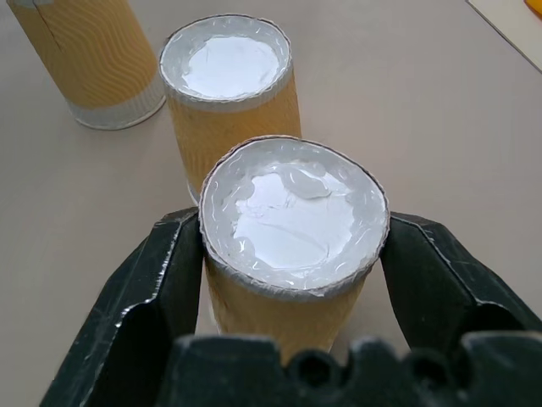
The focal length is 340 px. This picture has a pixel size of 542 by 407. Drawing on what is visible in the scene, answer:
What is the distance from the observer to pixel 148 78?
214 millimetres

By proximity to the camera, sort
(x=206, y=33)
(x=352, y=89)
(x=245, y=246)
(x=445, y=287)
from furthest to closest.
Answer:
(x=352, y=89) > (x=206, y=33) > (x=245, y=246) > (x=445, y=287)

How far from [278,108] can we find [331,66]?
0.142m

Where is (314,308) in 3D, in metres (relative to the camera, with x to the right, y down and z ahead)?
(0.012, 0.026, 0.083)

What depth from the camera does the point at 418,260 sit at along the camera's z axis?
0.079m

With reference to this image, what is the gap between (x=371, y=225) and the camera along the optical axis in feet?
0.290

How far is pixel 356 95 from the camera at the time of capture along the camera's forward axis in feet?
0.760

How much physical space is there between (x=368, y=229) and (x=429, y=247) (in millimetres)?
17

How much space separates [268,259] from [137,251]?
0.102 feet

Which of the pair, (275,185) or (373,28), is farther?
(373,28)

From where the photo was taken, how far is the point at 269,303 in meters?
0.082

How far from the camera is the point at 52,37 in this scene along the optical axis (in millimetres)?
170

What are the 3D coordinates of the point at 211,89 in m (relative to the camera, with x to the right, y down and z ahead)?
(-0.020, -0.042, 0.125)

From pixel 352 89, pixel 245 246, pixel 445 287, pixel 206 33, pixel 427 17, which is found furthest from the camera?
pixel 427 17

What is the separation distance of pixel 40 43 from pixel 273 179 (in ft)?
0.533

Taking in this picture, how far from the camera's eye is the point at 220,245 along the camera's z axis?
0.086m

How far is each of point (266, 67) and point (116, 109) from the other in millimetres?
123

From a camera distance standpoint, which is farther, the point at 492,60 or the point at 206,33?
the point at 492,60

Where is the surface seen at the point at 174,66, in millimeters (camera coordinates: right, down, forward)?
(-36, -53, 130)

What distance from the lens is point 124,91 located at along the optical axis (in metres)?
0.204

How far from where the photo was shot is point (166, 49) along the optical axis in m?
0.131

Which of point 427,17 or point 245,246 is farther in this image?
point 427,17

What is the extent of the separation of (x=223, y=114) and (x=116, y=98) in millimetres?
116
